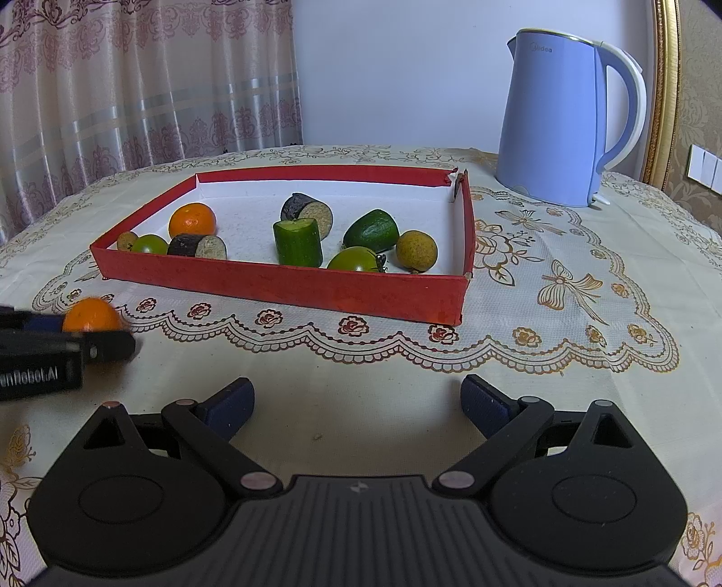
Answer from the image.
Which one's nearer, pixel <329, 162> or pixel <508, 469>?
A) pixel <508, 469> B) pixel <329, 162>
A

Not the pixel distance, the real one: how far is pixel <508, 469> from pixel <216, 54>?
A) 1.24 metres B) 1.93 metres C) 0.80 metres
A

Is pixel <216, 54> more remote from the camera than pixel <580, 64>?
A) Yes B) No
A

